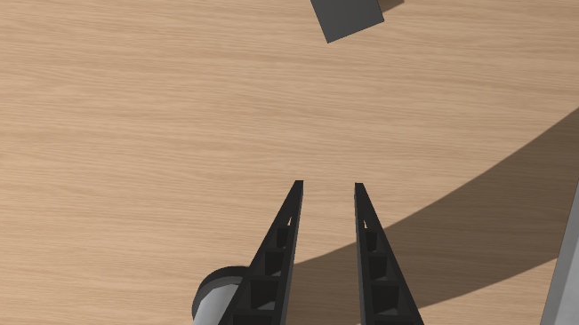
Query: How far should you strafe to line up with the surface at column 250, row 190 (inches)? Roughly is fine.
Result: left: 3 inches
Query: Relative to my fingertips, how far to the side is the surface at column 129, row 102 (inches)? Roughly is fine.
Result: left: 7 inches
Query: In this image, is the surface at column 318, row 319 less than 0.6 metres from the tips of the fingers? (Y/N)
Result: Y
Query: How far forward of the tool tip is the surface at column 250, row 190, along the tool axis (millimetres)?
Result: 279 millimetres
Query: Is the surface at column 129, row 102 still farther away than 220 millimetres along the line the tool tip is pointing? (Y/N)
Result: Y
